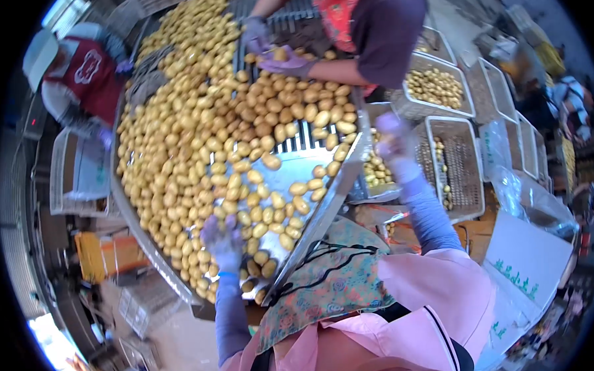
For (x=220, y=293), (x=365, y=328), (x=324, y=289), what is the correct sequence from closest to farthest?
(x=365, y=328), (x=324, y=289), (x=220, y=293)

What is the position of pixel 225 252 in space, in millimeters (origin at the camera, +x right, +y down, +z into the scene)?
(-207, 192, 533)

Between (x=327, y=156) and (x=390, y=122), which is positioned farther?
(x=327, y=156)

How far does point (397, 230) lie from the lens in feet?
3.746

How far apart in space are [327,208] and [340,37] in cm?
48.1

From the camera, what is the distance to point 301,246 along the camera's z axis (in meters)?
0.551

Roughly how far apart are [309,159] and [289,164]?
6.1cm

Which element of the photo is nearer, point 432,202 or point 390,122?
point 390,122

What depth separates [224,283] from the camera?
46.2cm

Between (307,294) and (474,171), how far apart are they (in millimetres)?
1141

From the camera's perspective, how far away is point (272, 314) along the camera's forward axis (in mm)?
297

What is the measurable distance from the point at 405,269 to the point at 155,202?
0.720m

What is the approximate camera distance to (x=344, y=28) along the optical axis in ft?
1.251

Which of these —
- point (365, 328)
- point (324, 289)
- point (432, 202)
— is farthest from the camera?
point (432, 202)

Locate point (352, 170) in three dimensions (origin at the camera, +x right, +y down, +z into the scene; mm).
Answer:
(154, -42, 545)

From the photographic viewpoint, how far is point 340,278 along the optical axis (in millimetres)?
290

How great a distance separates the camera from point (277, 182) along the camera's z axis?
0.601 m

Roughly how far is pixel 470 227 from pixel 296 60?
1.194m

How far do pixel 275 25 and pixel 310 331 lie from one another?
0.956m

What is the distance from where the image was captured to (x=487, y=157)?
105.2 cm

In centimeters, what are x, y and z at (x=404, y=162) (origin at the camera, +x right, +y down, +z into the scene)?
(20.5, -4.5, 34.7)

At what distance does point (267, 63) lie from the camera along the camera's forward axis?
1.635 feet
